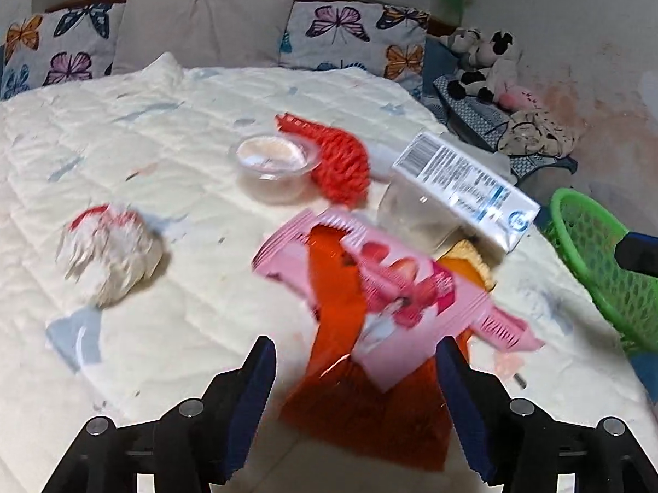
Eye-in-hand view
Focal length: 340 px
camera to the small plastic cup distance pls
I need it in centimeters.
22.7
Would a ruler show the small plastic cup as wider than 10 cm? True or false?
false
How much distance separates the camera from the butterfly-print pillow at pixel column 382, row 40 (centimeters)?
101.6
